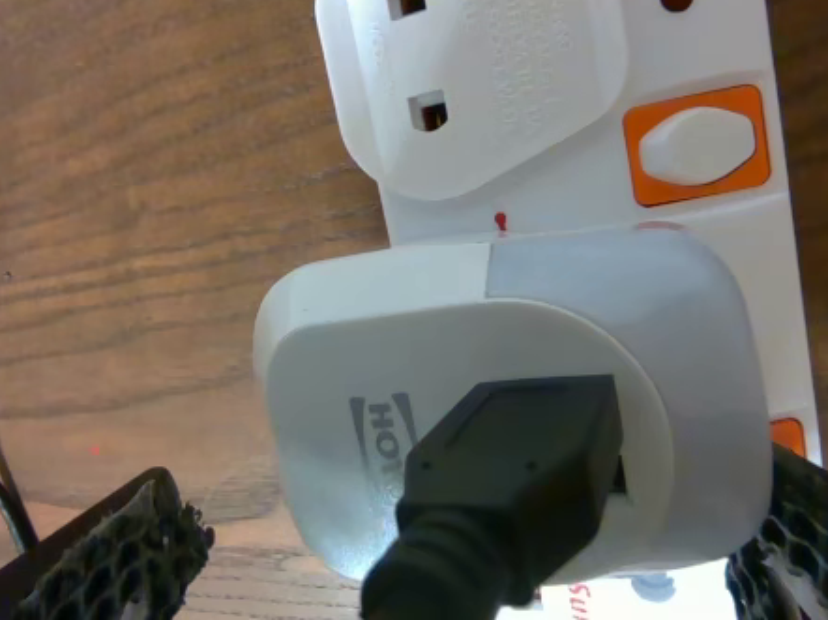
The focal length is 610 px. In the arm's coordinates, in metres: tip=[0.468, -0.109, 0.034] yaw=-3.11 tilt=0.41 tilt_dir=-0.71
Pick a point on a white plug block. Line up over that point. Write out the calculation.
White plug block: at (476, 49)
Where the gripper would land: (422, 503)
Error right in the image ≈ 0.004 m
Error up in the image ≈ 0.070 m
Image right, in the arm's axes = (cos(yaw), sin(yaw)) = (cos(-3.11), sin(-3.11)) = (-1.000, -0.032)
Image up, in the arm's axes = (-sin(yaw), cos(yaw)) = (0.032, -1.000)
Move = error right × image right + error up × image up = 0.004 × (-1.000, -0.032) + 0.070 × (0.032, -1.000) = (-0.002, -0.070) m
New position = tip + move = (0.468, -0.109) + (-0.002, -0.070) = (0.466, -0.179) m
Length of the move = √((-0.002)² + (-0.070)²) = 0.070 m
Lined up already (within 0.02 m)? 0.070 ≥ 0.02, so no
